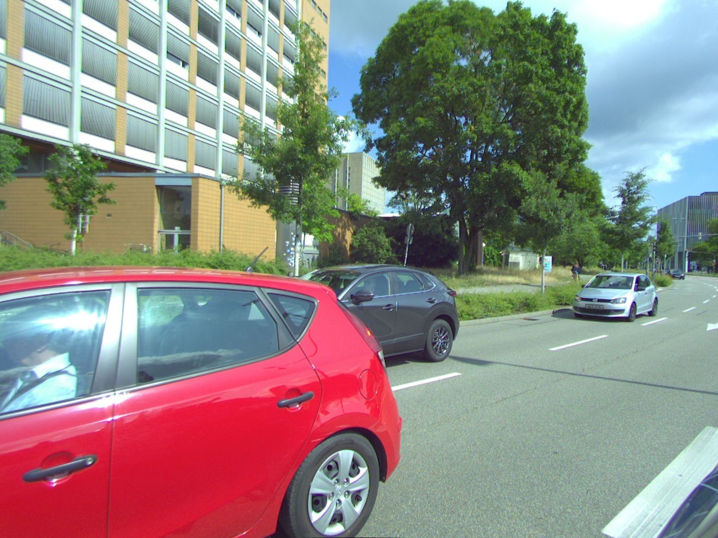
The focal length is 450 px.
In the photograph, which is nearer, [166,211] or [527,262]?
[166,211]

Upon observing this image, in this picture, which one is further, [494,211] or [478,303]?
[494,211]

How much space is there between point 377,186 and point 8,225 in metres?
24.7

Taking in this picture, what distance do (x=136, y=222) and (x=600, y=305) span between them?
2050cm

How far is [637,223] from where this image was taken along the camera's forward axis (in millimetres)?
25138

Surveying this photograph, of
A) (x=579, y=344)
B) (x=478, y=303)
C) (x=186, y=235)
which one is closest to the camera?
(x=579, y=344)

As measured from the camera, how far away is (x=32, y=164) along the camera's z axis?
28307 millimetres

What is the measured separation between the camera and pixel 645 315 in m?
14.8

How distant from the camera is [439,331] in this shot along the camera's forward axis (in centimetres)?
736

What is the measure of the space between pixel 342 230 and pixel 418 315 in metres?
28.5

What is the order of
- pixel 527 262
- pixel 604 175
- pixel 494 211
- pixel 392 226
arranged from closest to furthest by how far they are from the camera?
pixel 494 211 → pixel 604 175 → pixel 392 226 → pixel 527 262

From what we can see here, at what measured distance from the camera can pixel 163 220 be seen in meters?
22.4

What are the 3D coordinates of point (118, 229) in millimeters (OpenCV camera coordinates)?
(-12074, -1917, 22249)

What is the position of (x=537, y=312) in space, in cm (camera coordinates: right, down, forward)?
(582, 138, 1460)

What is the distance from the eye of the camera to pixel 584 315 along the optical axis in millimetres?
14383

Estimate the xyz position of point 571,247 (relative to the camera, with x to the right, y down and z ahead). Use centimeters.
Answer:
(3062, -298, 6442)

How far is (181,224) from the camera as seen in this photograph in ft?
77.5

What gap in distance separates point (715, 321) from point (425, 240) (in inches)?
1079

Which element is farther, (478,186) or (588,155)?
(588,155)

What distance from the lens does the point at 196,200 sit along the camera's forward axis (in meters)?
21.1

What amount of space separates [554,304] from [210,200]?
1607 centimetres

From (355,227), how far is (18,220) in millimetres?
22295

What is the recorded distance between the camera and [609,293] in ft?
44.0
